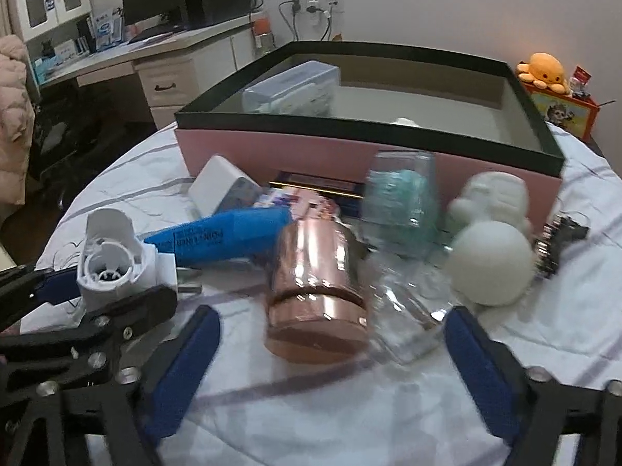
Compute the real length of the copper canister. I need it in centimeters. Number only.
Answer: 6.7
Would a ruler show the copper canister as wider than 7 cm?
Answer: No.
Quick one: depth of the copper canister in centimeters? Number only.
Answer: 11.7
